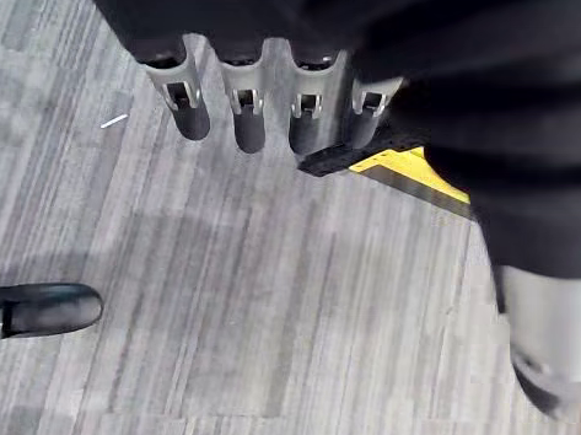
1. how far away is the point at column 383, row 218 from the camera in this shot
28.9 inches
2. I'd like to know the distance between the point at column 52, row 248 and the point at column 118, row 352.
6.4 inches
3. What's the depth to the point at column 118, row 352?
20.1 inches
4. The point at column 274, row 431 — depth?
23.4 inches
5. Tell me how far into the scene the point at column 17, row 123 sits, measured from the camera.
19.0 inches
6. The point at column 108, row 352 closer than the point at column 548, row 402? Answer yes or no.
no
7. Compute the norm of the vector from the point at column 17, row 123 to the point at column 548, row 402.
23.1 inches
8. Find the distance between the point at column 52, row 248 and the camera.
19.3 inches
